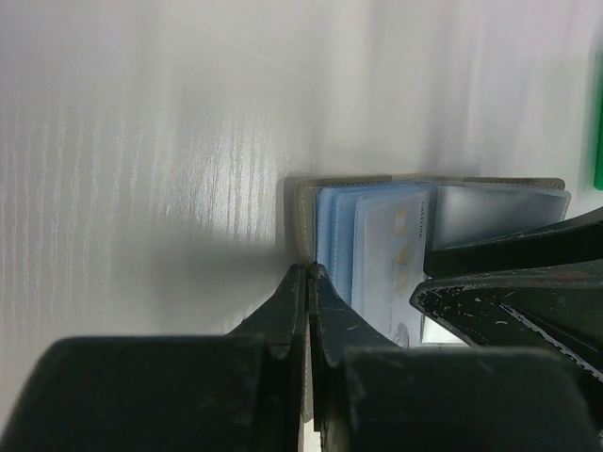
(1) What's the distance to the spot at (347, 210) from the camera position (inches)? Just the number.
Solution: 6.0
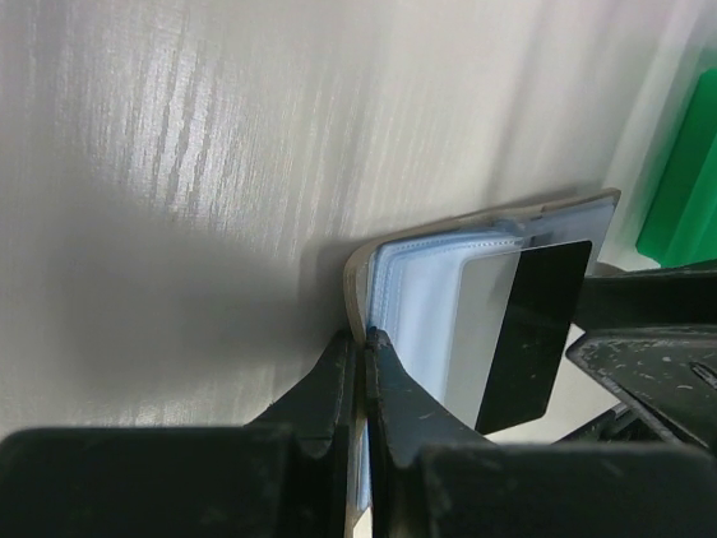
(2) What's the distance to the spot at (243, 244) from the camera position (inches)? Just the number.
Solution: 4.4
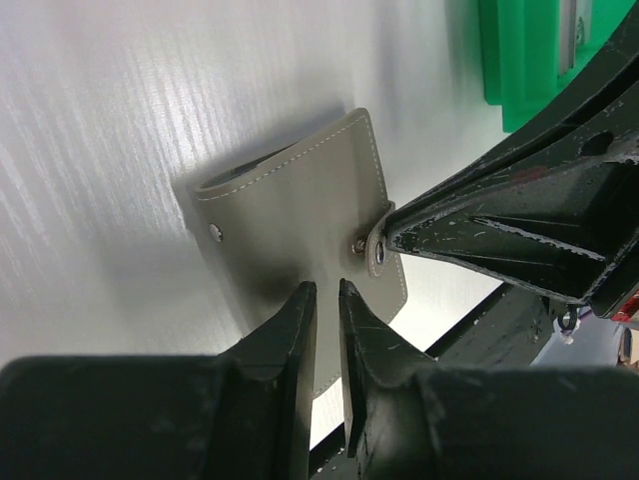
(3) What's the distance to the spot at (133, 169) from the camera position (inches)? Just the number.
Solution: 4.6
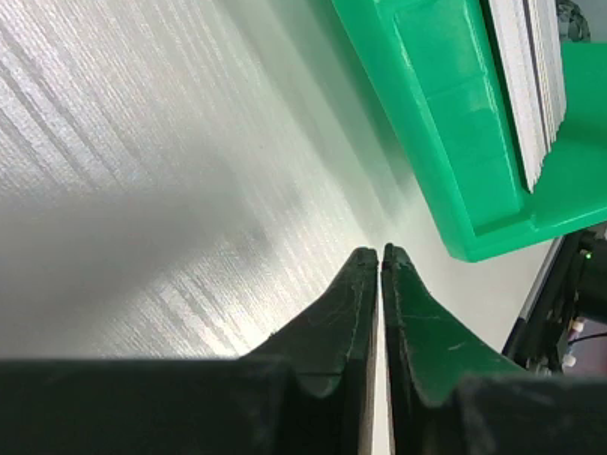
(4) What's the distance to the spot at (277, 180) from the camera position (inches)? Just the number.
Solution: 6.0
